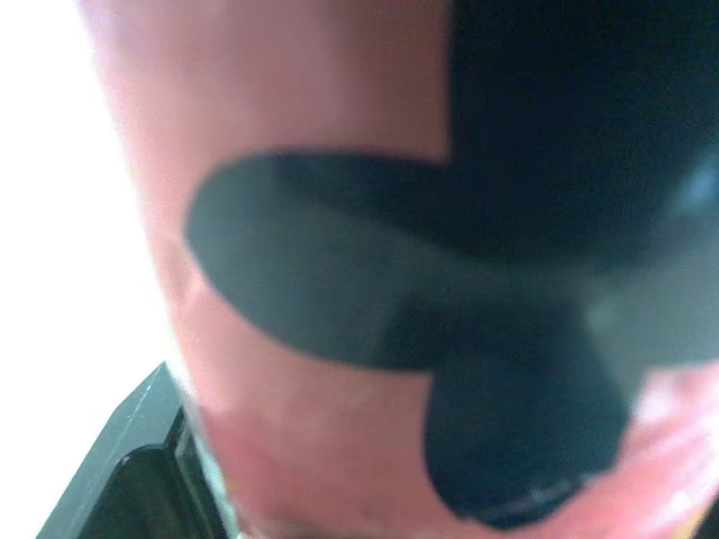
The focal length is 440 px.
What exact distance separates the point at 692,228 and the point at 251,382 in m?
0.07

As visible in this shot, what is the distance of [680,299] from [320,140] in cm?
6.6

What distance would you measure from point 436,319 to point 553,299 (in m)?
0.02

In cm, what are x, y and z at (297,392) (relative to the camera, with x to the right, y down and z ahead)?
(-1.0, 1.9, 6.9)

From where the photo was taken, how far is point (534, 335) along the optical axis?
60 mm

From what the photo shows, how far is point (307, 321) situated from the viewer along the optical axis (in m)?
0.07

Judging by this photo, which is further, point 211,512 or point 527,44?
point 211,512

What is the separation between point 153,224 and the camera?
62 mm

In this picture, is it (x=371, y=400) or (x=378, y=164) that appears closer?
(x=378, y=164)

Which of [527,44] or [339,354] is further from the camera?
[339,354]

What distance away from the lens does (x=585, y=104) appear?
0.153ft

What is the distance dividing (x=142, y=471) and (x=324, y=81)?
60 mm

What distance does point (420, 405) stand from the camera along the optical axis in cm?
7.4

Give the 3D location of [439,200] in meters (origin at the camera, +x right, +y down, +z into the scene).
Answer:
(0.009, -0.008, 0.050)

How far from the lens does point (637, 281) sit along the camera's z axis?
7.5cm

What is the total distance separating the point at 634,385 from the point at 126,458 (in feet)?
0.29

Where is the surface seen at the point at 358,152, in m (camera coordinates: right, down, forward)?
(0.000, -0.013, 0.049)

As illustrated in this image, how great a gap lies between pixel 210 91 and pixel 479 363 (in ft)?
0.17

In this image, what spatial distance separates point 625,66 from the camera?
45mm

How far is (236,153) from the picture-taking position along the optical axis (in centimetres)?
5.2

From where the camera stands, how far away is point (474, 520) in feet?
0.26
